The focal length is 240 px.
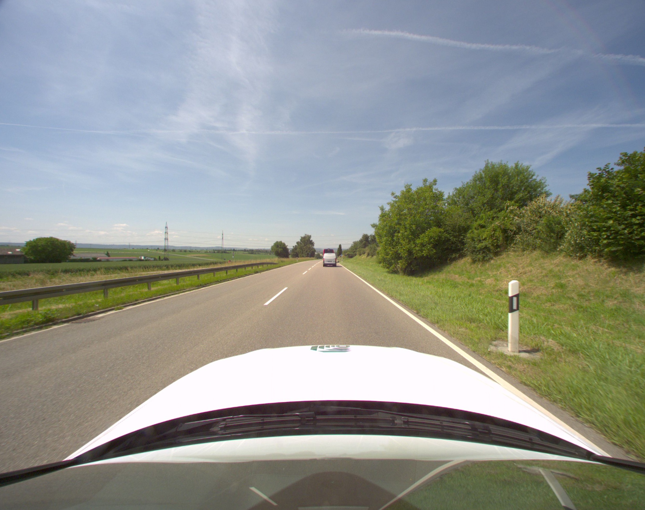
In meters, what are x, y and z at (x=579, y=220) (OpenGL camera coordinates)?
(8.39, 1.08, -8.00)

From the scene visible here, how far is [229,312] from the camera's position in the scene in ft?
21.5

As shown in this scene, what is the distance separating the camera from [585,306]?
6412 millimetres

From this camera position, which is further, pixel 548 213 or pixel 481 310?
pixel 548 213

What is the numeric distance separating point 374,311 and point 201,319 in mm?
4368

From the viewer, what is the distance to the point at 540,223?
11396 millimetres

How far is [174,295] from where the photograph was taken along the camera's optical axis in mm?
9601

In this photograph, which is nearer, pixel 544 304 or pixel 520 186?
pixel 544 304

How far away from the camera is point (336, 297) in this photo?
339 inches

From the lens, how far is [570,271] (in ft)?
27.4

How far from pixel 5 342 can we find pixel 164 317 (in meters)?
2.44

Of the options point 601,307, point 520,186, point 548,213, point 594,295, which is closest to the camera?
point 601,307

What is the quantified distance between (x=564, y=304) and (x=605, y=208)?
137 inches

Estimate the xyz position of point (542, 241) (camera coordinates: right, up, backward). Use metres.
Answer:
(9.67, 0.52, -10.83)

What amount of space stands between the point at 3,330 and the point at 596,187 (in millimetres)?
15654

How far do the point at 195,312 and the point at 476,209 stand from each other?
19.7 m

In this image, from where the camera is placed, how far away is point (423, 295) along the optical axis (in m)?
7.61

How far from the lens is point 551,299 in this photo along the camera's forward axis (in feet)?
24.3

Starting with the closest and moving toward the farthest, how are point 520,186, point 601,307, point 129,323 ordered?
point 129,323
point 601,307
point 520,186

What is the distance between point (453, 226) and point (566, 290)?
382 inches

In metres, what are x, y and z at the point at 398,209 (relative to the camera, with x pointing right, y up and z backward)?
(5.56, 3.38, -18.89)

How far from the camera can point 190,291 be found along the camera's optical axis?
35.0ft

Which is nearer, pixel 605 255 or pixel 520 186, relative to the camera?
pixel 605 255
